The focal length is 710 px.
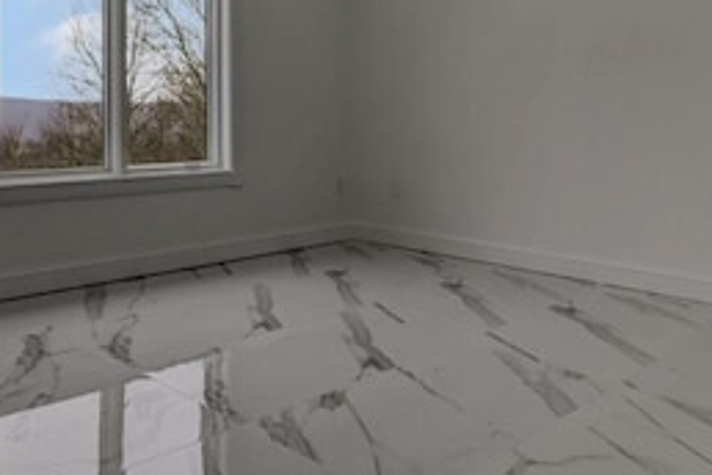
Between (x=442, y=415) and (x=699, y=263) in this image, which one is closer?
(x=442, y=415)

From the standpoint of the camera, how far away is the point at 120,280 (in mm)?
4146

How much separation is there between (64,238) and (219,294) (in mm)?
936

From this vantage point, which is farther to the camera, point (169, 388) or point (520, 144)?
point (520, 144)

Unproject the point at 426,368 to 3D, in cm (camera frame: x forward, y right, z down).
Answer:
(298, 24, 48)

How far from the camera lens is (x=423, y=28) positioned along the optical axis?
5035mm

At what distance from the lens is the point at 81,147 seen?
13.3 ft

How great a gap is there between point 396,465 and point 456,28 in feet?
11.3

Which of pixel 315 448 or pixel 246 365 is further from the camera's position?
pixel 246 365

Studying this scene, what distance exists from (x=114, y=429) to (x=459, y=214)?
324 cm

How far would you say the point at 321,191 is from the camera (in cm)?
543

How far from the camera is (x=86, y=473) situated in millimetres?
2026

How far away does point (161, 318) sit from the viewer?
3.47 m

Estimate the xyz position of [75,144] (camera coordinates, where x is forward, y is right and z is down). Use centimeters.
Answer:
(401, -169, -55)

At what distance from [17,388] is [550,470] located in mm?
1794

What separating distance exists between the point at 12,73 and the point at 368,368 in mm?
2484

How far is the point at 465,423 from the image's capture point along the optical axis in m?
2.51

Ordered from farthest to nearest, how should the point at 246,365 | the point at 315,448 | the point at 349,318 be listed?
the point at 349,318 > the point at 246,365 > the point at 315,448

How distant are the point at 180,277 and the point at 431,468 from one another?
8.20 feet

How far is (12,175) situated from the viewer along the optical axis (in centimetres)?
370

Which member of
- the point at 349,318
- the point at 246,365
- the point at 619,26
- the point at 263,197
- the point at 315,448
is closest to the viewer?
the point at 315,448

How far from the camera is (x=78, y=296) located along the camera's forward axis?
3782 mm

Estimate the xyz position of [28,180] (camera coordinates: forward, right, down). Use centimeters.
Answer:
(372, -183, -31)
